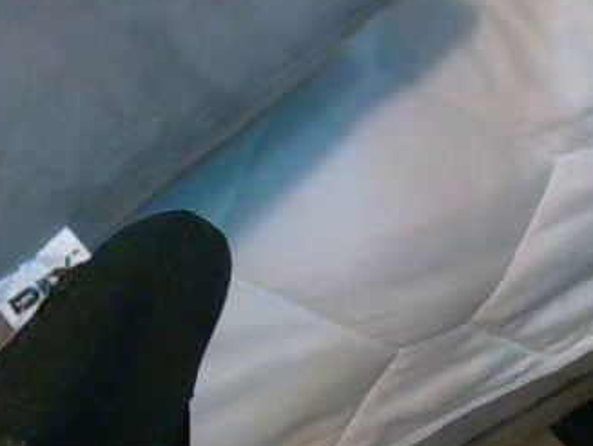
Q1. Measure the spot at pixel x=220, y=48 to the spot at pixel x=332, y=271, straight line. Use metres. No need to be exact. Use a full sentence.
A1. The real-world distance between the spot at pixel x=220, y=48 and the spot at pixel x=332, y=271 is approximately 0.12 m.

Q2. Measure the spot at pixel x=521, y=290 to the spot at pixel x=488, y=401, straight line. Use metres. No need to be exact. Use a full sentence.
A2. The real-world distance between the spot at pixel x=521, y=290 and the spot at pixel x=488, y=401 is approximately 0.07 m.

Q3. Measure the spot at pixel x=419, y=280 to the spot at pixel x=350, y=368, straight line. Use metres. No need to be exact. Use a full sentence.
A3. The real-world distance between the spot at pixel x=419, y=280 and the spot at pixel x=350, y=368 is approximately 0.05 m.

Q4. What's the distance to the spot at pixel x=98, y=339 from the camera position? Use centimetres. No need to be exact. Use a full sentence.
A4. In this image, the depth of the spot at pixel x=98, y=339 is roughly 7 cm.

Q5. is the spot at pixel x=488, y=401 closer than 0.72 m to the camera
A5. yes

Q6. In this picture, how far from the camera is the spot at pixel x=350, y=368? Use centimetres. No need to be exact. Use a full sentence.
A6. From the lens, the spot at pixel x=350, y=368 is about 31 cm away.

